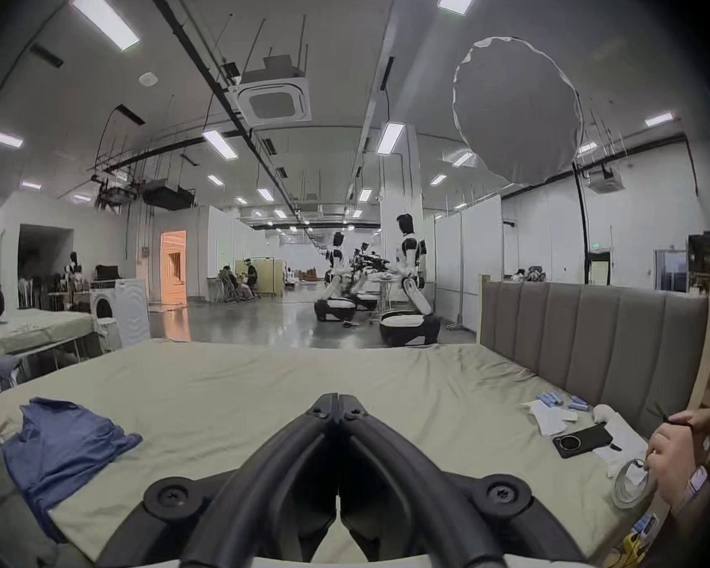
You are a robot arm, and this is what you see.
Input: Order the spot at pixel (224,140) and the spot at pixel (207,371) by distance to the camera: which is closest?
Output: The spot at pixel (207,371), it seems.
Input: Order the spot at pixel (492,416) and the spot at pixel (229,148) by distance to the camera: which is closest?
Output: The spot at pixel (492,416), it seems.
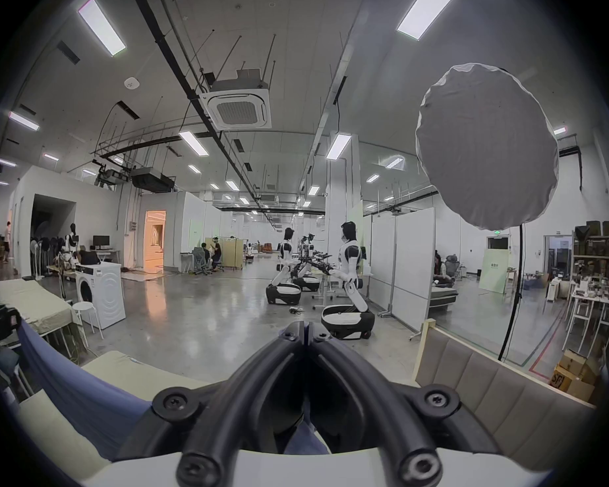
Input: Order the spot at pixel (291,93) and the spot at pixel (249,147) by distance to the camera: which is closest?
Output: The spot at pixel (291,93), it seems.
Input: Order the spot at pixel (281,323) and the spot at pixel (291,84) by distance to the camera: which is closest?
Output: The spot at pixel (281,323), it seems.
